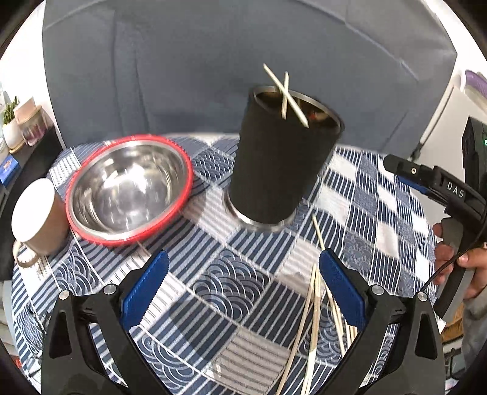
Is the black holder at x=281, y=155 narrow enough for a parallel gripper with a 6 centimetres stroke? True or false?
false

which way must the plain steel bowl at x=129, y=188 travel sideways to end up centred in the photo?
right

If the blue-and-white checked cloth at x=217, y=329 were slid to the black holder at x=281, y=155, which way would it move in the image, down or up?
up

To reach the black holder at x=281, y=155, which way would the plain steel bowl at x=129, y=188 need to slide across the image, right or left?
right

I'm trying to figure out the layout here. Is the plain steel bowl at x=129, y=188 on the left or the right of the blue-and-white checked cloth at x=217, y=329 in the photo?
left

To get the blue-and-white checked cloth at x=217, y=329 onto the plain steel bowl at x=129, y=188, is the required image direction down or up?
up

